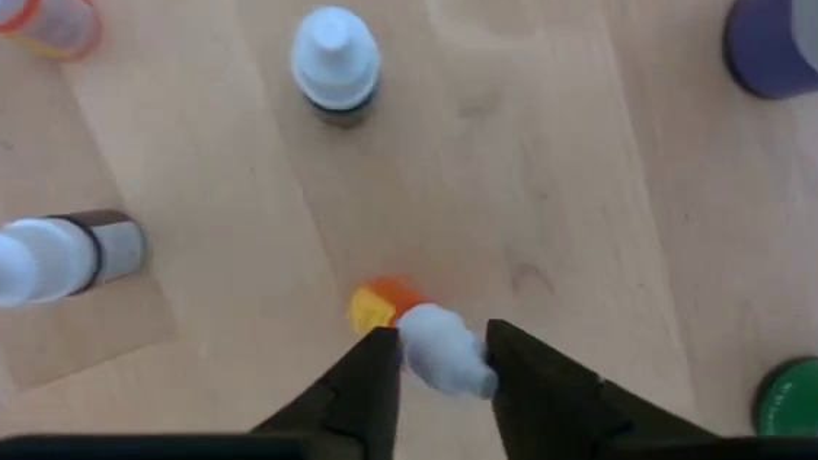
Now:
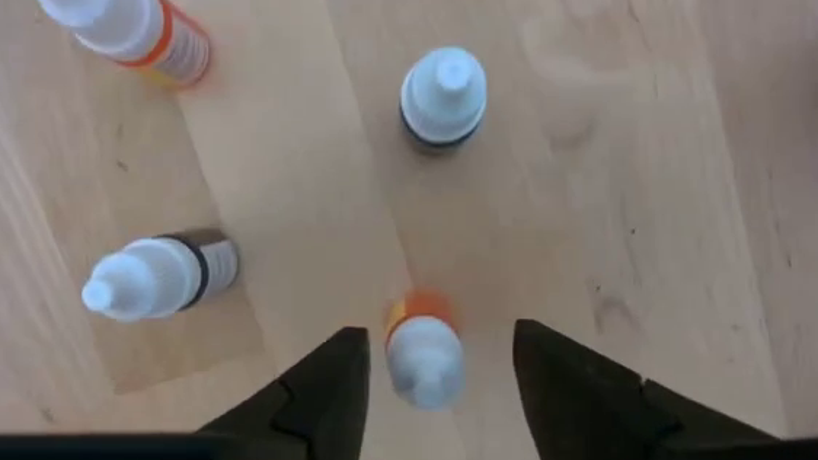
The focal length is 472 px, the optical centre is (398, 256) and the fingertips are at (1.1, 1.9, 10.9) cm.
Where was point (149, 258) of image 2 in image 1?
[27, 238]
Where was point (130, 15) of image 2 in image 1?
out of view
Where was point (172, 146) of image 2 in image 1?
[61, 122]
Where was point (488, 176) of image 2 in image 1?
[398, 147]
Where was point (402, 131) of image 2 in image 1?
[309, 103]
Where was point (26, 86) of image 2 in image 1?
out of view
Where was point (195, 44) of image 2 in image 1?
[75, 10]
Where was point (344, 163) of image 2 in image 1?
[249, 138]
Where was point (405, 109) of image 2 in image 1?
[297, 75]
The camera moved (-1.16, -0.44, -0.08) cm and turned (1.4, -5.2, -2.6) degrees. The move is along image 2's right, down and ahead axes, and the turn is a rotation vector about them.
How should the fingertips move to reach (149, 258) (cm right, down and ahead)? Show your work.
Same point in image 1: (27, 238)
Lens distortion: small
Without the rotation = (27, 238) rotated by (-1.4, 5.2, 2.6) degrees = (93, 236)
Disparity in x = 93 − 149 = -56 px
Pixels from centre = 93 − 398 = -305 px
Depth = (focal length × move right − pixels from centre × move ahead) ÷ disparity = (472 × (-1.16) − (-305) × (-0.08)) ÷ (-56) = (-547.52 − 24.4) ÷ (-56) = -571.92 ÷ (-56) = 10.2 cm
Right of the camera = (x − centre x) × depth ÷ focal length = (149 − 398) × 10.2 ÷ 472 = -5.4 cm
Down from the camera = (y − centre y) × depth ÷ focal length = (258 − 256) × 10.2 ÷ 472 = 0.0 cm
From the fingertips = (right, down, depth) − fingertips = (-5.4, 0.0, 10.2) − (1.1, 1.9, 10.9) = (-6.5, -1.9, -0.7) cm
Would closing now pinch that exact spot? no
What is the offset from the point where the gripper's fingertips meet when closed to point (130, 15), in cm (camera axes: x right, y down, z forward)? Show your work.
Same point in image 1: out of view, so can't triangulate
Depth ≈ 9.3 cm
Right of the camera = (x − centre x) × depth ÷ focal length = (130 − 398) × 9.3 ÷ 472 = -5.3 cm
Down from the camera = (y − centre y) × depth ÷ focal length = (15 − 256) × 9.3 ÷ 472 = -4.7 cm
From the fingertips = (right, down, depth) − fingertips = (-5.3, -4.7, 9.3) − (1.1, 1.9, 10.9) = (-6.4, -6.6, -1.6) cm
Would closing now pinch that exact spot? no
